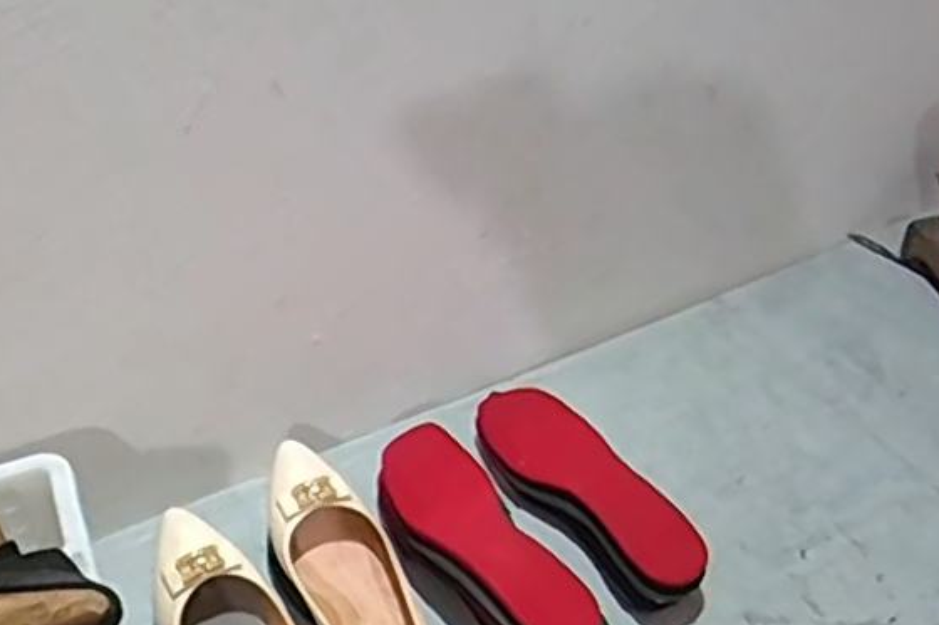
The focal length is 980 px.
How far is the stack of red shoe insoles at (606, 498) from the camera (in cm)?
79.0
